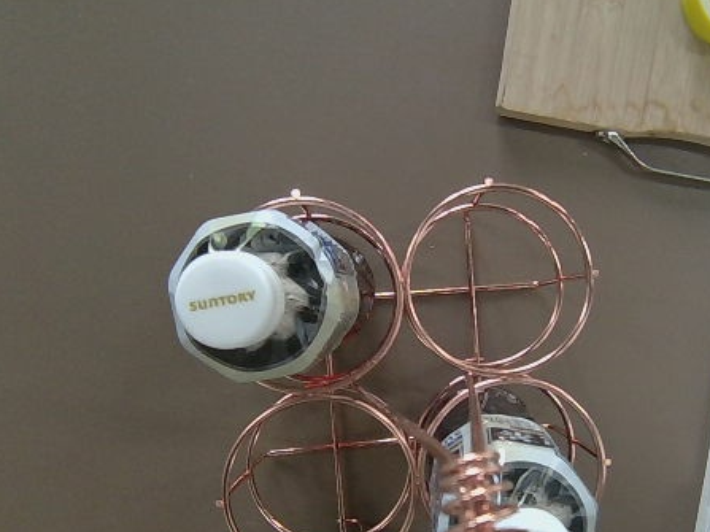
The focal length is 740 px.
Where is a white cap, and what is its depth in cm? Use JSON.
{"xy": [229, 292], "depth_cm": 22.5}
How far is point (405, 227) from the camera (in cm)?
43.9
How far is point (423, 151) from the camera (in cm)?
43.6
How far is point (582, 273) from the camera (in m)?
0.451
